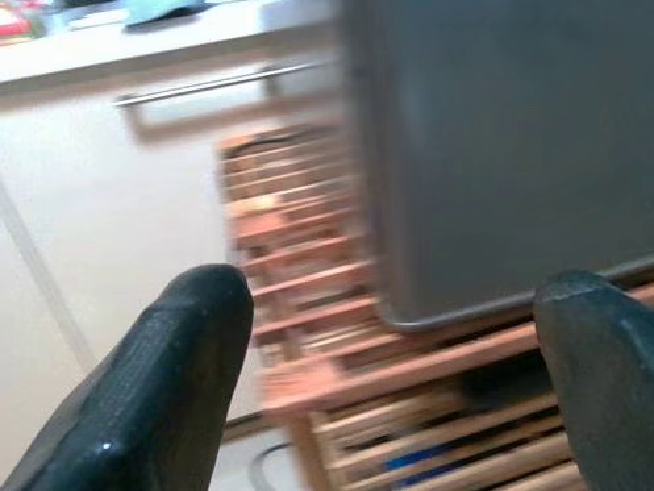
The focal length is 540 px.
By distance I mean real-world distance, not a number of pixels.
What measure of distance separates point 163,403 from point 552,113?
0.27m

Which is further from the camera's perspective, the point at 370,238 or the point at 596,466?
the point at 370,238

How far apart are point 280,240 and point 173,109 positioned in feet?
1.03

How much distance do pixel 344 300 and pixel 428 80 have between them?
0.21m

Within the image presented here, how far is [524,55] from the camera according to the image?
26.0 cm

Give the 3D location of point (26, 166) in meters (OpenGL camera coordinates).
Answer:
(-0.389, 0.103, -0.705)

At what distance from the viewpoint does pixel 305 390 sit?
32.6 centimetres

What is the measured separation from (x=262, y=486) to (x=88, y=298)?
0.43 meters

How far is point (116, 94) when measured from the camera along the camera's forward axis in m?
0.68

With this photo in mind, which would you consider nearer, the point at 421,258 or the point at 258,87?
the point at 421,258

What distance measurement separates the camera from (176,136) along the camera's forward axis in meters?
0.71

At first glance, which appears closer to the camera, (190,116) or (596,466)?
(596,466)

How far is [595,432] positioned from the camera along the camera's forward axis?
3.10 inches

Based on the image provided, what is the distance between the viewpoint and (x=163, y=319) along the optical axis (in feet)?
0.25

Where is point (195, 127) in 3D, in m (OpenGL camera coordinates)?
(-0.174, 0.158, -0.713)

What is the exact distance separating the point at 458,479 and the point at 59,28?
703mm

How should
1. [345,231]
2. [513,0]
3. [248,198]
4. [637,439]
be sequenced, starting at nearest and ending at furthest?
[637,439], [513,0], [345,231], [248,198]

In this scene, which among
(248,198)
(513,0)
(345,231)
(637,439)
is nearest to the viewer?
(637,439)

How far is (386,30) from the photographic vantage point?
24.5 cm

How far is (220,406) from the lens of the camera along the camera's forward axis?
3.39 inches

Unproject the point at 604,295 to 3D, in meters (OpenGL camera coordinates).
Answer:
(0.044, -0.008, -0.082)

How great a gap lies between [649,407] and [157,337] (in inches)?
2.48

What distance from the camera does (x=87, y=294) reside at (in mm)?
802
